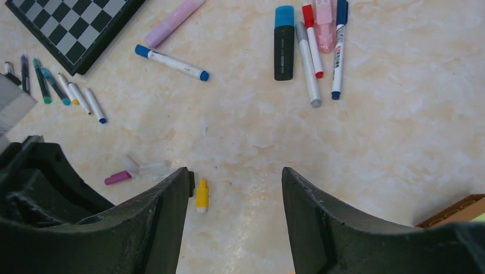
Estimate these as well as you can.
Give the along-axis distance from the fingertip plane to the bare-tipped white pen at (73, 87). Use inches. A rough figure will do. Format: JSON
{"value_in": 10}
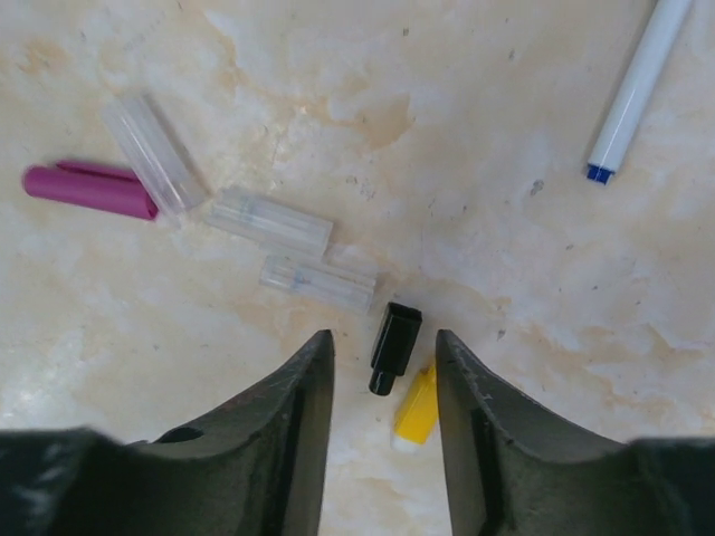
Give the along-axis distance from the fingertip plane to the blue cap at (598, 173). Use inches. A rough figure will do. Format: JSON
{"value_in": 2}
